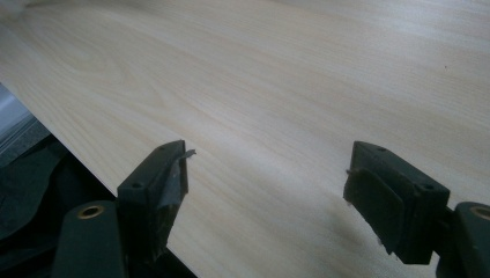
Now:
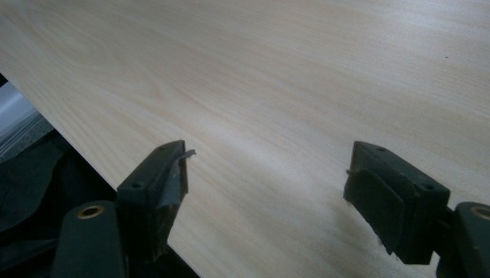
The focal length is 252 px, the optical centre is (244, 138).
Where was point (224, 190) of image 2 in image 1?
[230, 200]
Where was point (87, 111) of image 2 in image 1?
[88, 120]
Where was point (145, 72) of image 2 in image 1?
[146, 80]
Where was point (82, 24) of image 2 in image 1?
[82, 31]
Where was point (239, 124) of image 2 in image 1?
[243, 133]
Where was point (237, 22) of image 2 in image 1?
[238, 30]
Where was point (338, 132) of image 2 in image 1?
[341, 141]
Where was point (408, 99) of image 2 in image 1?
[410, 108]
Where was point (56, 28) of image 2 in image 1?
[55, 35]
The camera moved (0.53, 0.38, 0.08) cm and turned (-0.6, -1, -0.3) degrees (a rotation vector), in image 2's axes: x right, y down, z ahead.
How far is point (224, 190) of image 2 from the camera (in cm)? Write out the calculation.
Same point in image 1: (230, 200)
Lens distortion: small
With the camera's turn undone = (230, 200) rotated by (0.6, 1, 0.3) degrees = (234, 197)
Shift in x = 234 − 224 = 10 px
Pixels from centre = 234 − 244 = -10 px
Depth = (focal length × move right − pixels from centre × move ahead) ÷ shift = (252 × 0.53 − (-10) × 0.08) ÷ 10 = (133.56 − (-0.8)) ÷ 10 = 134.36 ÷ 10 = 13.4 cm
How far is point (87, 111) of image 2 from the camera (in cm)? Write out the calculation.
Same point in image 1: (88, 120)
Lens distortion: small
With the camera's turn undone = (88, 120) rotated by (0.6, 1, 0.3) degrees = (94, 117)
Shift in x = 94 − 87 = 7 px, too small to triangulate
Estimated depth ≈ 18.8 cm
